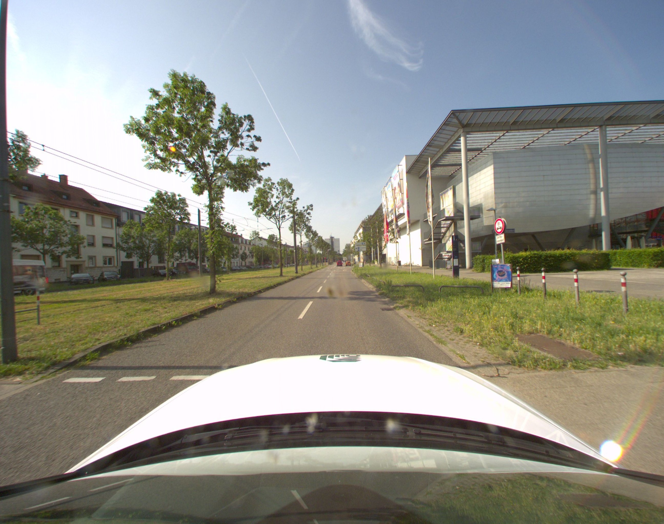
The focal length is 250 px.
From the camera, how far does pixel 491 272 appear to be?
9352 millimetres

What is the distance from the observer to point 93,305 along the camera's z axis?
9602 millimetres

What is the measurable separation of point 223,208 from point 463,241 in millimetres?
32524

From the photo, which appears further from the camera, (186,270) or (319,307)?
(186,270)

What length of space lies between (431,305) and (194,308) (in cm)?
718

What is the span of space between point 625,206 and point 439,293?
36941mm

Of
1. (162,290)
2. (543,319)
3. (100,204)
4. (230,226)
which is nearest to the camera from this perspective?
(543,319)

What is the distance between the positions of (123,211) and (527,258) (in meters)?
58.8

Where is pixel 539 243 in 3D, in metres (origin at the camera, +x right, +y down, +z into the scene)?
(31.30, -2.63, 38.31)

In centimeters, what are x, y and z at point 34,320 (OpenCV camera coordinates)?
(-839, 165, 690)

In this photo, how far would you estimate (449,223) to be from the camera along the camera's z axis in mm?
32590

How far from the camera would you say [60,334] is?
5.35 m

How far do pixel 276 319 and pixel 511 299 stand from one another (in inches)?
283

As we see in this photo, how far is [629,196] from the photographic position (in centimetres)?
2948

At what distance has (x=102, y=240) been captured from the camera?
130ft

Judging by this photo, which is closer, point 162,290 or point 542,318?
point 542,318

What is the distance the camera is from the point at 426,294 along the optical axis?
975cm

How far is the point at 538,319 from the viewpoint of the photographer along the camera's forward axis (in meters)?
5.19

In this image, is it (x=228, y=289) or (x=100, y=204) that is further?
(x=100, y=204)

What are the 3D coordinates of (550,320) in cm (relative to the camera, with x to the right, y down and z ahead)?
(438, 121, 508)

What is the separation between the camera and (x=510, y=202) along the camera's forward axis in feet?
96.9

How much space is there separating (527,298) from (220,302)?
33.9 ft

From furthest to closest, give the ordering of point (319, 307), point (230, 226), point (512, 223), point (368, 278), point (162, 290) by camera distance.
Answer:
point (230, 226) → point (512, 223) → point (368, 278) → point (162, 290) → point (319, 307)
